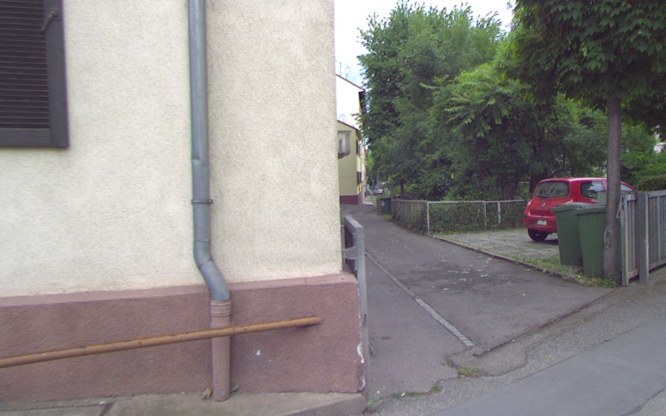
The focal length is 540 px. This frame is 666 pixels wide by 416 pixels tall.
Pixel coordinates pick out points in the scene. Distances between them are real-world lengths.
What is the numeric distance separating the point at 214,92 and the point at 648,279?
6405mm

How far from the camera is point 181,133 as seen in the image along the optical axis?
340cm

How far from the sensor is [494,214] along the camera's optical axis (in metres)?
18.0

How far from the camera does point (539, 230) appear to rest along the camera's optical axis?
40.7 ft

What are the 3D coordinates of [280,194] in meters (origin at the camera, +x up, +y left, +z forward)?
(0.08, 0.33, 3.46)

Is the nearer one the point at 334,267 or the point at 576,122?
the point at 334,267

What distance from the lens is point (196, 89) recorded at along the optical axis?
3.28 m

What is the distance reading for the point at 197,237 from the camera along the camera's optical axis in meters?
3.33

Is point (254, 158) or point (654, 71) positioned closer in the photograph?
point (254, 158)

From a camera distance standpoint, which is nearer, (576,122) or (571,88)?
(571,88)

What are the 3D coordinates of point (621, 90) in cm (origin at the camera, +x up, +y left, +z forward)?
(146, -371, 652)

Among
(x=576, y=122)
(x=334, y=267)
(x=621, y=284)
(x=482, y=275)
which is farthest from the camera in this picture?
(x=576, y=122)

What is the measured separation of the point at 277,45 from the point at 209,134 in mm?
679

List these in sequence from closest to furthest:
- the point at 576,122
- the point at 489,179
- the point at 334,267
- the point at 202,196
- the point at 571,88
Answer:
the point at 202,196 < the point at 571,88 < the point at 334,267 < the point at 576,122 < the point at 489,179

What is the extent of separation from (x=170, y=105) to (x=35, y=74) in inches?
28.3

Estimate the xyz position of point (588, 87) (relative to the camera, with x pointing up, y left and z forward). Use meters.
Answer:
(1.50, -3.31, 6.63)

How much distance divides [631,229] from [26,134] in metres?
6.89

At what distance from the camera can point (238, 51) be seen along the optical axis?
3.37 metres

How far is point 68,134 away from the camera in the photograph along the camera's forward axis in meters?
3.30

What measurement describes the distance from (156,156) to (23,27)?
0.97 metres

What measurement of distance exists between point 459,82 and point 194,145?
1635cm

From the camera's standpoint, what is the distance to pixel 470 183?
18456 mm

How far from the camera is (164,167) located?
3.41m
